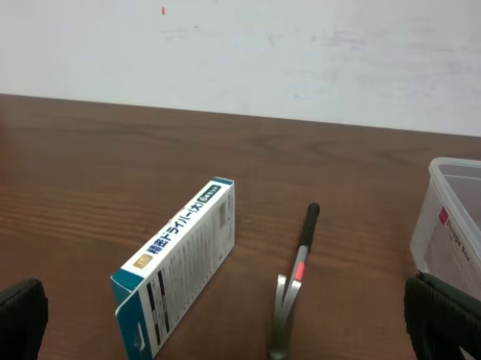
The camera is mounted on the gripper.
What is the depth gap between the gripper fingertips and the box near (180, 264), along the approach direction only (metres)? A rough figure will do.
Around 0.12m to go.
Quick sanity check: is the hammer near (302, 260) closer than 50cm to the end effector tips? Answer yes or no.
Yes.
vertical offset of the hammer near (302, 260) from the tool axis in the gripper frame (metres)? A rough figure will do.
It's 0.14m down in the gripper's frame.
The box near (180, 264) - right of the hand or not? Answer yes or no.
No.
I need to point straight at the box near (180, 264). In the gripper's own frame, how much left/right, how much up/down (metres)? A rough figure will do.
Move the gripper 0.04m left and 0.10m down.
